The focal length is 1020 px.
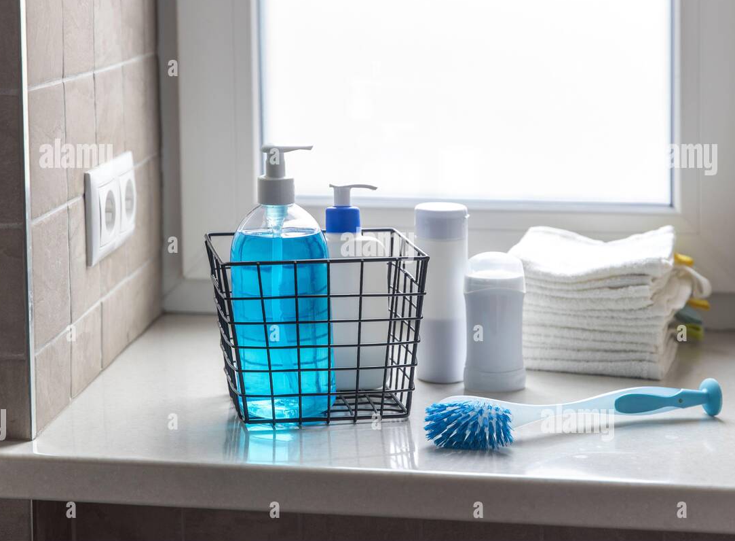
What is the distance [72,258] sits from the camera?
1056 millimetres

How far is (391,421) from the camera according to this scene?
1.02 m

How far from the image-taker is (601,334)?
1149 millimetres

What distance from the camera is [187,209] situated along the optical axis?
4.52 feet

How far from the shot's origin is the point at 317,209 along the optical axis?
136cm

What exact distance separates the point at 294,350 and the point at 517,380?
26 centimetres

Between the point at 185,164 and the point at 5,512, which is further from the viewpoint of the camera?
the point at 185,164

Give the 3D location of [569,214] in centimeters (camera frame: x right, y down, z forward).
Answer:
(26, -7, 132)

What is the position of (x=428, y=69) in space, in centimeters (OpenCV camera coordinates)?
(8, -26, 134)

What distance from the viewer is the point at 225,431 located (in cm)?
100

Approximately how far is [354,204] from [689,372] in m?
0.48

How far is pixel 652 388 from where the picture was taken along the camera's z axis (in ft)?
3.34

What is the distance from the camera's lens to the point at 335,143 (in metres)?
1.37

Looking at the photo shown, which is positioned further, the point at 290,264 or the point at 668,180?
the point at 668,180

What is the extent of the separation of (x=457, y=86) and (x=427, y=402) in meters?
0.46

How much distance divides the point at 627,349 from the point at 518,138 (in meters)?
0.34

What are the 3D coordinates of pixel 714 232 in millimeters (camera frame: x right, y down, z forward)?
(441, -49, 1295)

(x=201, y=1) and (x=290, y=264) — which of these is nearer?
(x=290, y=264)

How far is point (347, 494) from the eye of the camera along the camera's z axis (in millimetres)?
891

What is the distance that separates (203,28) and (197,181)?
200mm

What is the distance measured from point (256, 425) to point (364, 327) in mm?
146
